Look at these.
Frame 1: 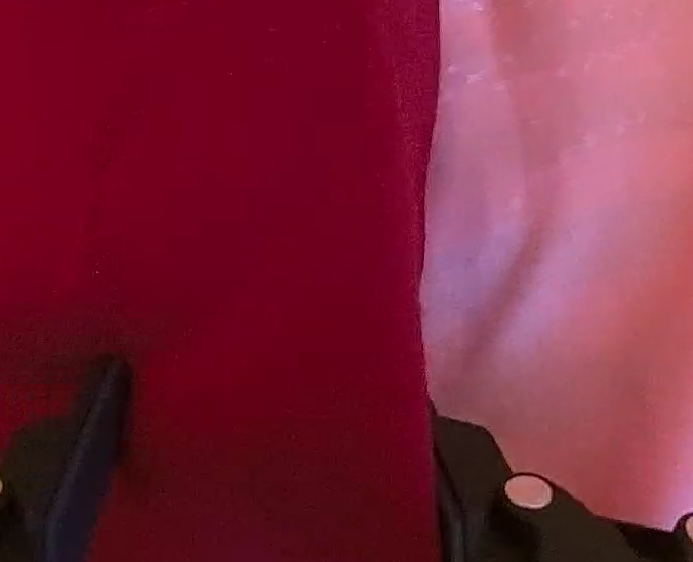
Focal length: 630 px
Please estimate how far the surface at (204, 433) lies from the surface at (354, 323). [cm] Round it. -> My estimate is 3cm.
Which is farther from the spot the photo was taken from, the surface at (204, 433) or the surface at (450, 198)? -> My answer is the surface at (450, 198).
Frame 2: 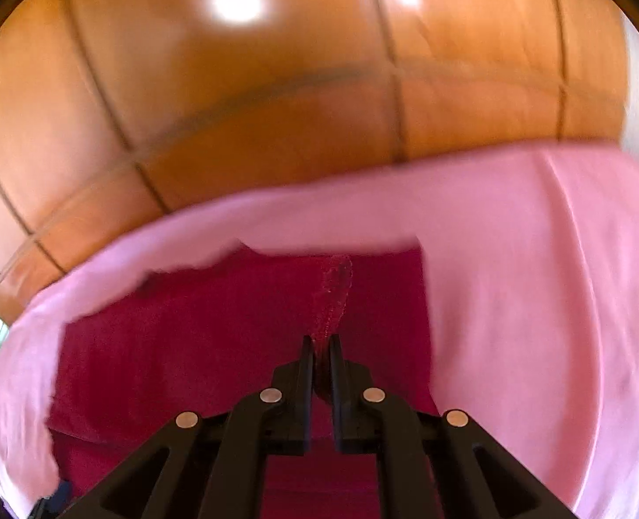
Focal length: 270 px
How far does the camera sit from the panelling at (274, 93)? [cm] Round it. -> It's roughly 31cm from the lens.
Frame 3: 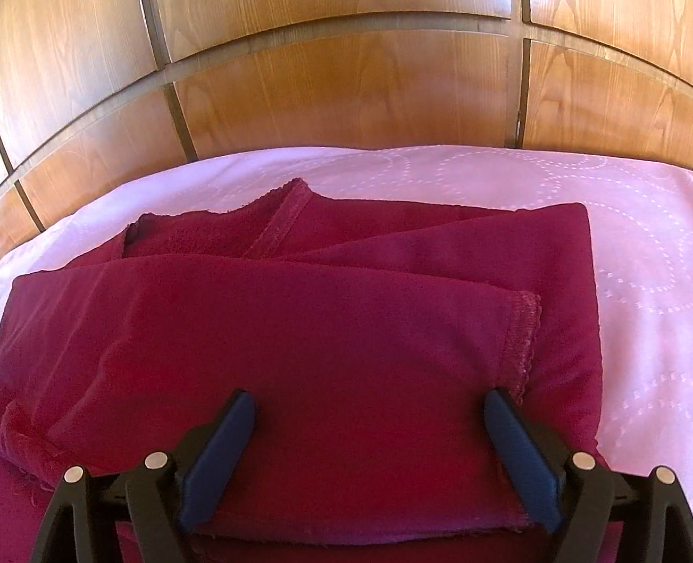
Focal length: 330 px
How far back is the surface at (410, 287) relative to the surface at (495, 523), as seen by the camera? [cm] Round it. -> About 5cm further away.
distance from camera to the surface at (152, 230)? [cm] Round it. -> About 22cm.
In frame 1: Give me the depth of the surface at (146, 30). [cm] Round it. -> Somewhere near 14cm.
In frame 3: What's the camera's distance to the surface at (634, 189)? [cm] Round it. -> 22cm or so.
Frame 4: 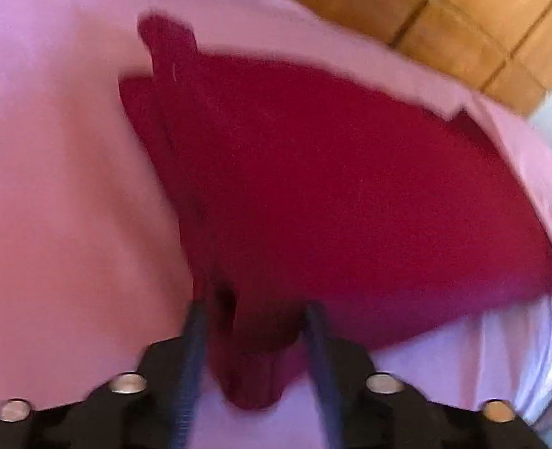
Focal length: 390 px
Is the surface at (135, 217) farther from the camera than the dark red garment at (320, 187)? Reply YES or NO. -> NO.
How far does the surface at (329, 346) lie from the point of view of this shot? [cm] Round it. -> About 10cm from the camera.
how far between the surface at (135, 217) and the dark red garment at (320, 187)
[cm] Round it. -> roughly 10cm
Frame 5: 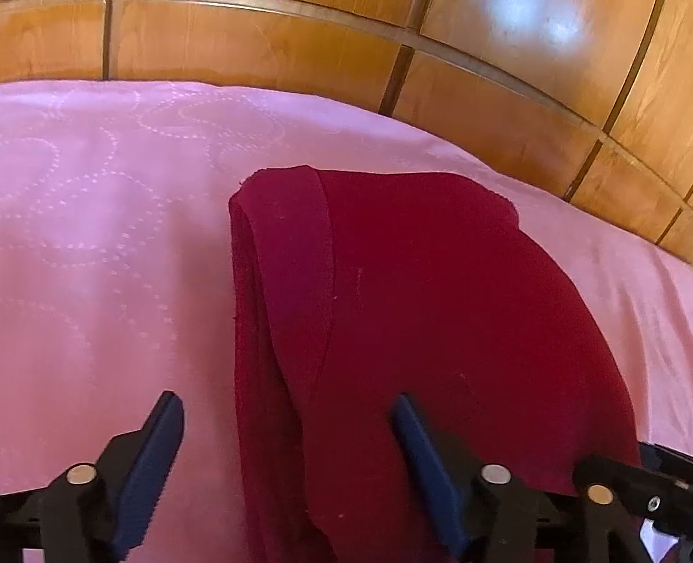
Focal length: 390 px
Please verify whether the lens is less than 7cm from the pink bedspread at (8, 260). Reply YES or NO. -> NO.
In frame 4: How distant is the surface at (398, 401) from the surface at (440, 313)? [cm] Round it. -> About 17cm apart.
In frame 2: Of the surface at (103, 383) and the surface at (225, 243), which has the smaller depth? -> the surface at (103, 383)
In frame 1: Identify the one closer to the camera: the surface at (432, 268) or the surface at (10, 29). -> The surface at (432, 268) is the nearer one.
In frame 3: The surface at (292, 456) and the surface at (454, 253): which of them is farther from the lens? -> The surface at (454, 253).
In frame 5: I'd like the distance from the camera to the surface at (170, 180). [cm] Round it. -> Approximately 26cm.
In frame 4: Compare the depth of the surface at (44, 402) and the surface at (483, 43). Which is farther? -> Farther: the surface at (483, 43)
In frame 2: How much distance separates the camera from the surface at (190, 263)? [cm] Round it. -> That's 31cm.
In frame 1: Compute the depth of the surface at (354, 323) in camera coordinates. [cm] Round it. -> Estimated at 10cm.
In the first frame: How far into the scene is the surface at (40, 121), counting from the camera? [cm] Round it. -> Its depth is about 14cm.
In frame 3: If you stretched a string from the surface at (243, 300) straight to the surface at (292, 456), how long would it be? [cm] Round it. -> 7cm or so.
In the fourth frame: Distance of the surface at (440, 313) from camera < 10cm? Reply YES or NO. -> NO.
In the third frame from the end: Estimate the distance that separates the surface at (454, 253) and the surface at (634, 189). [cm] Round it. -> Just about 27cm.
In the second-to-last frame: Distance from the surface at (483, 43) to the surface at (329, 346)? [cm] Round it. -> They're about 93cm apart.
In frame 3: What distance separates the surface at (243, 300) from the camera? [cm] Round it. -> I'd say 14cm.
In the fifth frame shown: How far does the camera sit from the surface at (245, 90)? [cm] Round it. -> Around 42cm.
